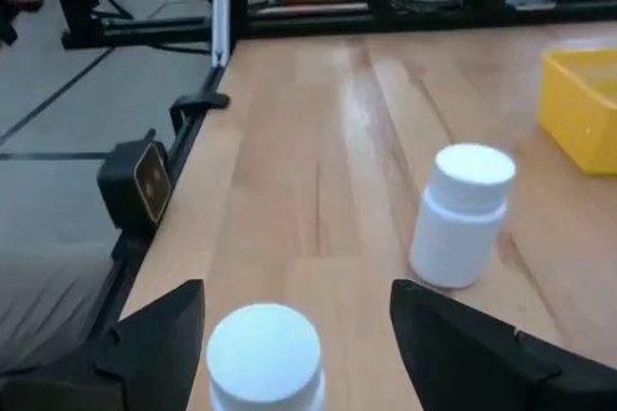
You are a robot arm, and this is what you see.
- As a diptych made by cutting this image in two, which panel omits the bottle located at (463,199), left or right?
- left
- After mirroring the image top-to-bottom, is the bright yellow shallow plastic basket located at (596,118) on the left or right side?
- right
- Scanning this image right to left, as in Arabic, would you reach the bottle located at (463,199) after or before the centre?
- before
